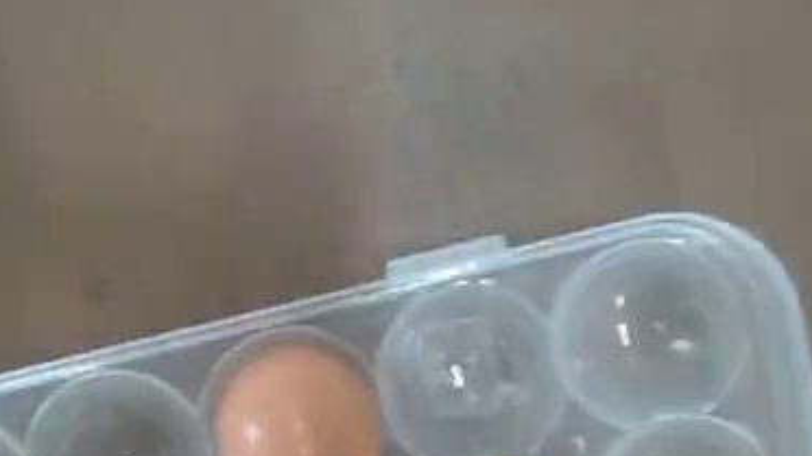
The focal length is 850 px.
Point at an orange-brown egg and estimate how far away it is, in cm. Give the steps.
Position in the image: (297, 424)
Endpoints: (217, 435), (380, 435)
Apparent size = 380 - 217 = 163 px
Real size ~ 4.0 cm
Distance = focal length * real size / apparent size = 850 * 4.0 / 163 = 20.9 cm
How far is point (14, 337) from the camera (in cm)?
24.8
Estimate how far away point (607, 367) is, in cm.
22.8
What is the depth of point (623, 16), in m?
0.24
